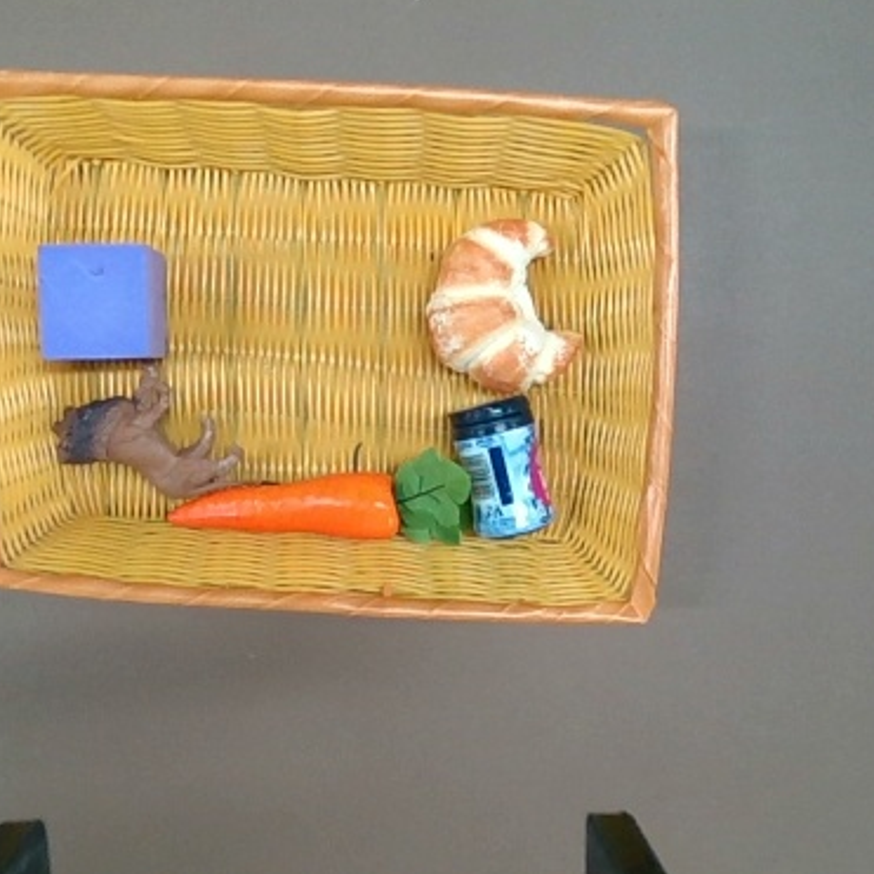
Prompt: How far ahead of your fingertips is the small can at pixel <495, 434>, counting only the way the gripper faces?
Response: Moving straight along its axis, the tool tip reaches the level of the small can at pixel <495, 434> after 14.5 in.

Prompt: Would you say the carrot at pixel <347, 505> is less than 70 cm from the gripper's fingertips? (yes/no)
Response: yes

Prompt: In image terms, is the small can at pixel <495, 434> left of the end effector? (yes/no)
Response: no

